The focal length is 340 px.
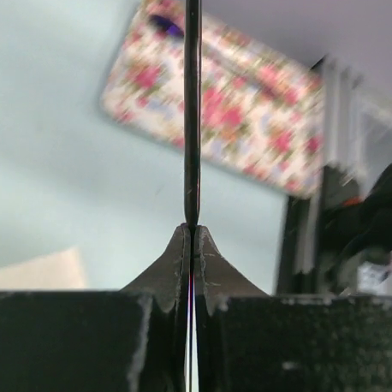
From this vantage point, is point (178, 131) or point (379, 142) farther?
point (379, 142)

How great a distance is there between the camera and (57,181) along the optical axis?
1.072 feet

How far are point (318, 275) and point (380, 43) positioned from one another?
392 mm

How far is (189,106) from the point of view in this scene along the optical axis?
0.138 m

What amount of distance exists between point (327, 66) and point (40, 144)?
1.577 feet

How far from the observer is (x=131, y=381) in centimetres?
3.3

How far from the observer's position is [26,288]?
286 mm

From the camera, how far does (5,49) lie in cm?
34.9

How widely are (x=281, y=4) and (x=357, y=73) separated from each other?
18.9 centimetres

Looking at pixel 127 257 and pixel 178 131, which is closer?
pixel 127 257

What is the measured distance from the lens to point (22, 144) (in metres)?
0.325

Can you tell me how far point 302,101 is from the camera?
0.513m

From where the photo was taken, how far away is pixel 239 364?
0.031 metres

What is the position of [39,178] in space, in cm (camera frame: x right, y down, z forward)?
(-15.0, -1.7, 32.1)

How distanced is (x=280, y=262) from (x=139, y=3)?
1.269ft

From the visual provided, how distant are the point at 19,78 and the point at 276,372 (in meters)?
0.394

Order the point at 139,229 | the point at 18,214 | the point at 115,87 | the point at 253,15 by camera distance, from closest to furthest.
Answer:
the point at 18,214, the point at 139,229, the point at 115,87, the point at 253,15

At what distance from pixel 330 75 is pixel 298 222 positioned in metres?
0.289

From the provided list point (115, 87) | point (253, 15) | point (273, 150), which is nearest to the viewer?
point (115, 87)

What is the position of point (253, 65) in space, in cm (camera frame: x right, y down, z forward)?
(8.6, -19.3, 49.3)

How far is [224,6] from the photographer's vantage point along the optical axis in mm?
528

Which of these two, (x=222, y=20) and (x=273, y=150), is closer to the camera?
(x=273, y=150)

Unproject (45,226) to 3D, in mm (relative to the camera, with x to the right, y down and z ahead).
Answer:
(-140, 28, 309)
